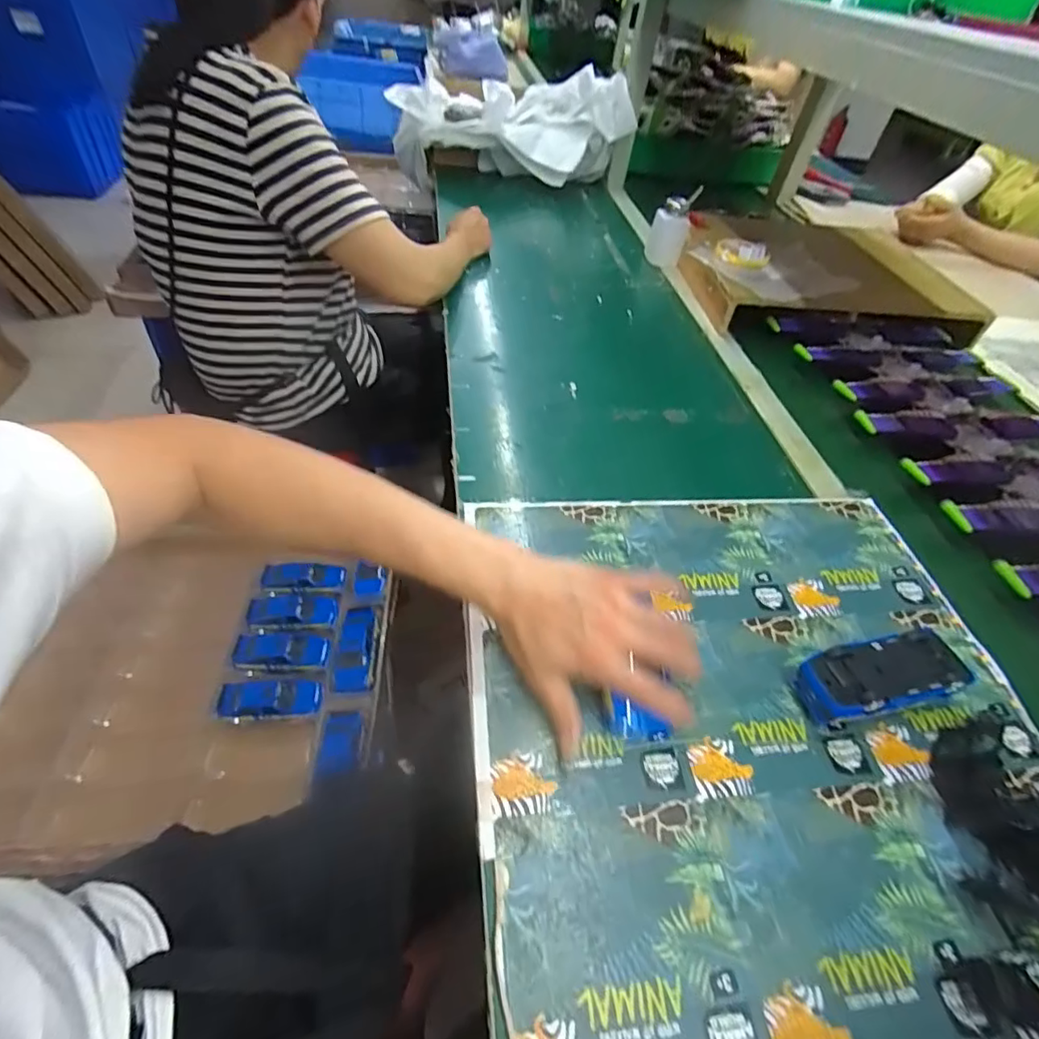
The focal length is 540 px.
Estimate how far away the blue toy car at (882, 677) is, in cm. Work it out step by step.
Opposite edges: (795, 695), (959, 658)
True size ≈ 13.4 cm
Size in pixels = √((959 - 795)² + (695 - 658)²) = 168 px
Depth = focal length · true size / size in pixels = 540 · 13.4 / 168 = 43.1 cm
